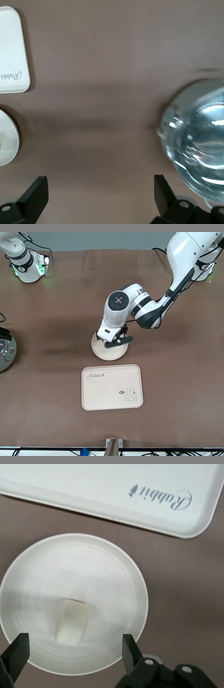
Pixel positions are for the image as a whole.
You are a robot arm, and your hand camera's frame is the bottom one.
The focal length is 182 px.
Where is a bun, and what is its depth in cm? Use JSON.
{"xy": [71, 622], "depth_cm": 22.7}
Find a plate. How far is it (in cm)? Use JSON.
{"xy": [73, 561], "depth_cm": 24.5}
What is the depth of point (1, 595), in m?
0.227
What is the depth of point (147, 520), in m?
0.246
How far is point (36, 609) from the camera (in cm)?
25.7
